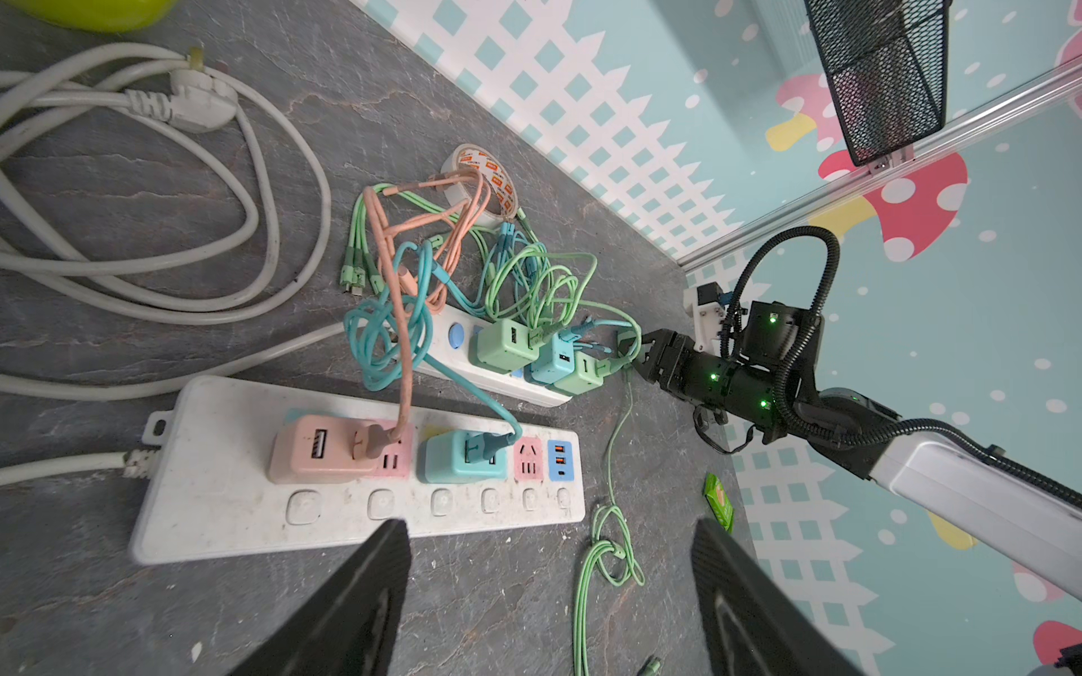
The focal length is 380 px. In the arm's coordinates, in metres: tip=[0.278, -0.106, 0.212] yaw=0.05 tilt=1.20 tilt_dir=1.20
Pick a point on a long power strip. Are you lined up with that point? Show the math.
Long power strip: at (216, 510)
Going straight down, the gripper lands at: (292, 559)
Gap right in the image: about -0.046 m
Gap up in the image: about 0.017 m
Image right, in the arm's axes = (cos(yaw), sin(yaw)) = (cos(0.05), sin(0.05)) = (0.999, 0.050)
Image up, in the arm's axes = (-sin(yaw), cos(yaw)) = (-0.050, 0.999)
Move = gap right * image right + gap up * image up = -0.046 * (0.999, 0.050) + 0.017 * (-0.050, 0.999) = (-0.047, 0.015) m
Target = tip + move = (0.278, -0.106) + (-0.047, 0.015) = (0.231, -0.091) m
Length of the move = sqrt((-0.047)^2 + 0.015^2) = 0.049 m
Lined up (within 0.02 m)? 0.049 >= 0.02, so no
